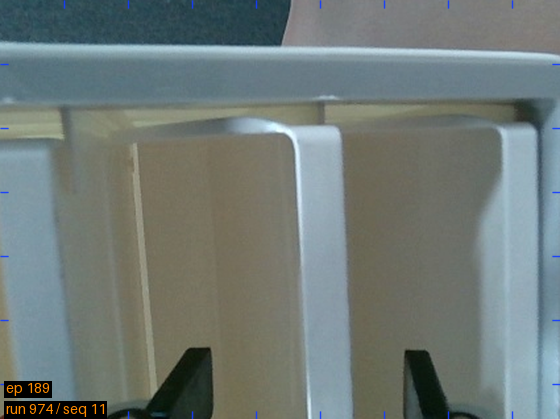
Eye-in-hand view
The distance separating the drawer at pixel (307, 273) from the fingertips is 56 mm.
